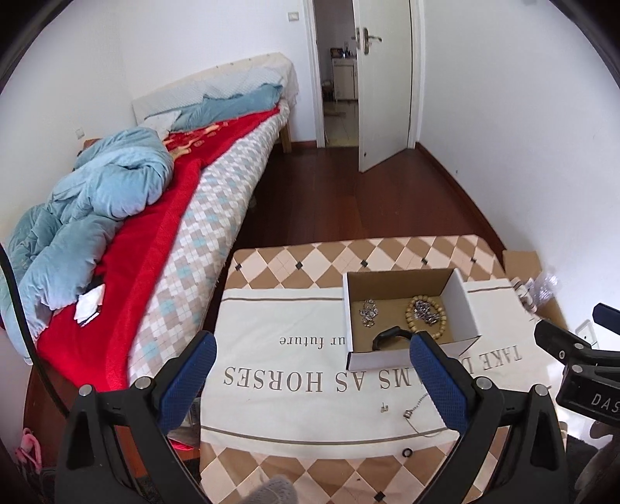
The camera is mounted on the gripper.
what is distance of the spot at (278, 404) to the camera
In millimetres, please.
=> Its depth is about 278 mm.
How far off is the spot at (288, 466) from the spot at (172, 316)? In millimetres, please.
=> 317 mm
what is distance of the spot at (252, 294) to the camera
In millimetres, please.
=> 409 mm, roughly.
